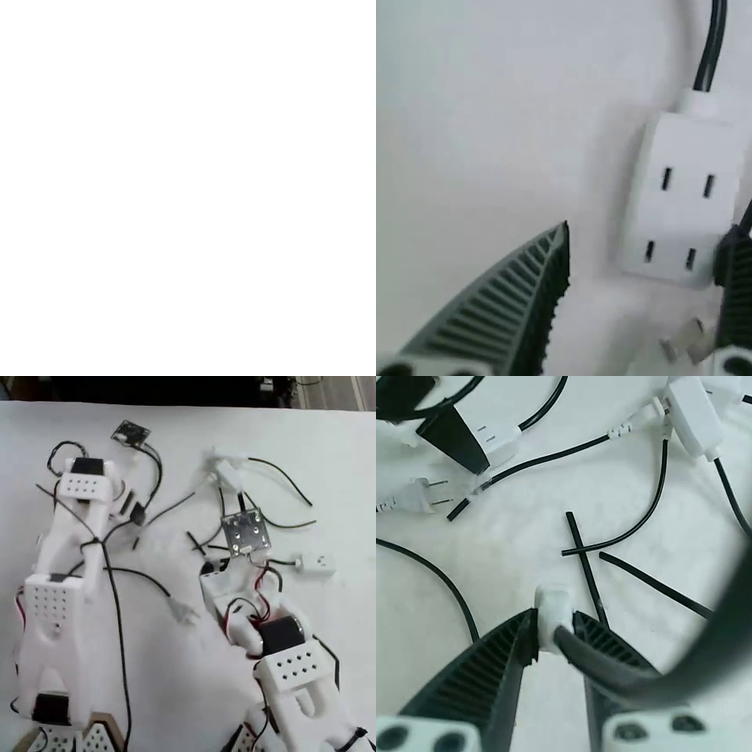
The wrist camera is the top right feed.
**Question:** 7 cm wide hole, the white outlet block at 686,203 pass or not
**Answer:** yes

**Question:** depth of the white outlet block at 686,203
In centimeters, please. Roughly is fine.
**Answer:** roughly 13 cm

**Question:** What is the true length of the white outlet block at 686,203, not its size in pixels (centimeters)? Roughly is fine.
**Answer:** roughly 5 cm

